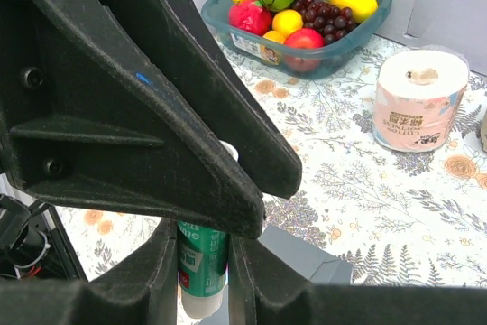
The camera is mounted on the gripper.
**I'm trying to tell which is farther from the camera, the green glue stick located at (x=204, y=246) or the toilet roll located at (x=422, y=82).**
That's the toilet roll.

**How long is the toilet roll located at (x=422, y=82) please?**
It comes to about 14.4 centimeters.

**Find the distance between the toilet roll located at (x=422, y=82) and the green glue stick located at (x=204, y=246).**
They're about 47.4 centimeters apart.

